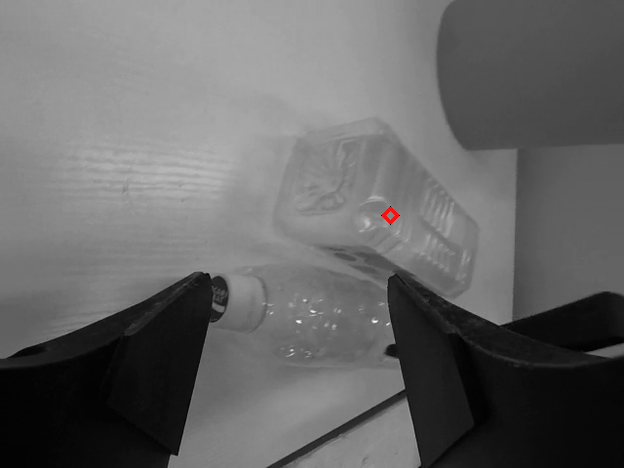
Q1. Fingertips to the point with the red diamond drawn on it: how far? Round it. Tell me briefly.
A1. The gap is 10 centimeters.

